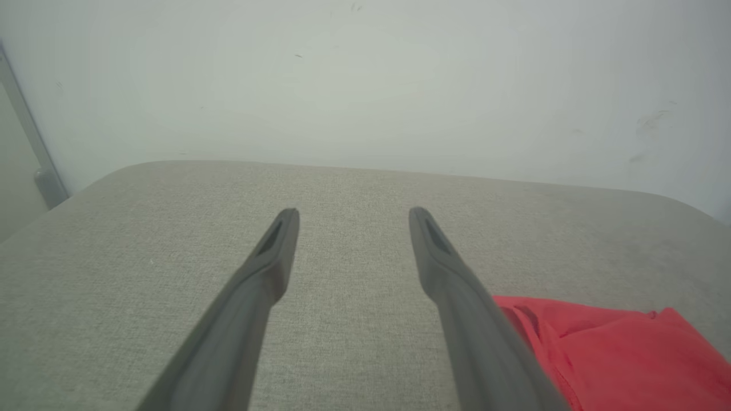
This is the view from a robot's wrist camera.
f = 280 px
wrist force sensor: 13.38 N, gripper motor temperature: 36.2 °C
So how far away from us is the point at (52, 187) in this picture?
666 mm
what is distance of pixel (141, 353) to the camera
193 mm
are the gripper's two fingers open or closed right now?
open, with a gap between them
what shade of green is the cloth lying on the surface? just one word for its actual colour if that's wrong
red
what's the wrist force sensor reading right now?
the wrist force sensor is reading 13.38 N.
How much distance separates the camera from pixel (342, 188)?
420 mm
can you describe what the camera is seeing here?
two grey gripper fingers reach out over a wide, grey, fabric-textured surface with a pale wall behind it. a crumpled red cloth lies at the lower right, partly cut off by the frame. the rest of the surface looks mostly empty.
